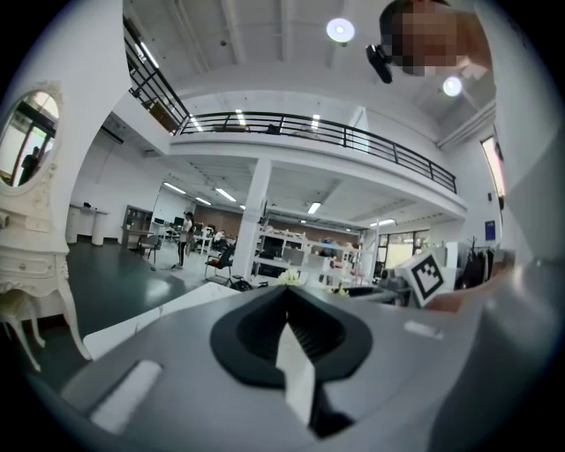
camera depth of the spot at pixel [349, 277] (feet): 6.8
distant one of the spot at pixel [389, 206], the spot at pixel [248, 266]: spot at pixel [389, 206]
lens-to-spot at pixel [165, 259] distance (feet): 11.0
